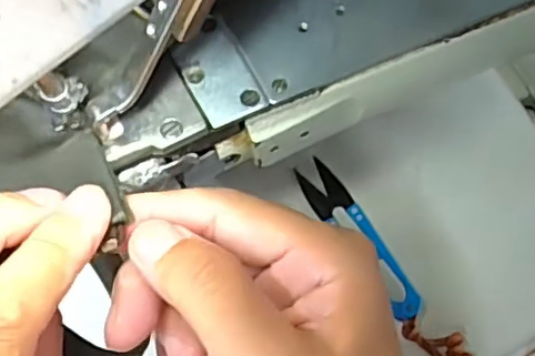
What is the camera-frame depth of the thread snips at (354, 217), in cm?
34.2
